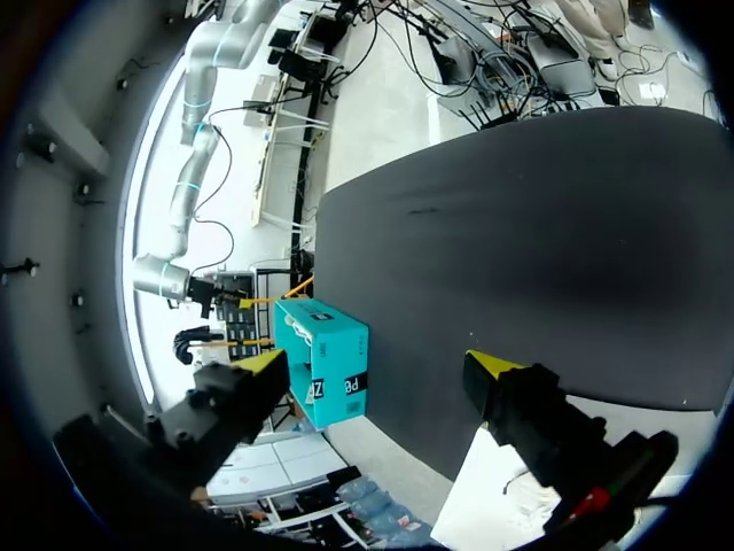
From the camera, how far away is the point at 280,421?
294.7 centimetres

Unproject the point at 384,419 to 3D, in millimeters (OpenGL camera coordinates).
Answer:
(32, -391, -546)

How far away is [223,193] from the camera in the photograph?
2.661 metres

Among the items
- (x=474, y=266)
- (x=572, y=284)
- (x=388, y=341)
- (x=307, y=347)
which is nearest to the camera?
(x=572, y=284)

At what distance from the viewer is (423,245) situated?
0.455 m

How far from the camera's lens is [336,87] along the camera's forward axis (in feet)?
8.782

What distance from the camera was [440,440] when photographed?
15.46 inches

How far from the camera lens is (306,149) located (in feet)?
10.958

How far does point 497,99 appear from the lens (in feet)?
2.644

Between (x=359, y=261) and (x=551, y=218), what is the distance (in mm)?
478

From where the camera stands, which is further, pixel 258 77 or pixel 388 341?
pixel 258 77

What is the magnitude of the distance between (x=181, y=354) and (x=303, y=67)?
3678mm

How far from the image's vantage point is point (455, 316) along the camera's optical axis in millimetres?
391

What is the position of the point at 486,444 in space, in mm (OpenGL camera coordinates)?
(117, -179, -179)

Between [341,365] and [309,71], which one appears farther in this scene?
[309,71]

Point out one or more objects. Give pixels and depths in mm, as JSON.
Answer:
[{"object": "teal box", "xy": [326, 361], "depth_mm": 537}]

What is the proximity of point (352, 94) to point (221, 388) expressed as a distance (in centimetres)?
307.6

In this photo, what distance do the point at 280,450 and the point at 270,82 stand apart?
5.373 meters
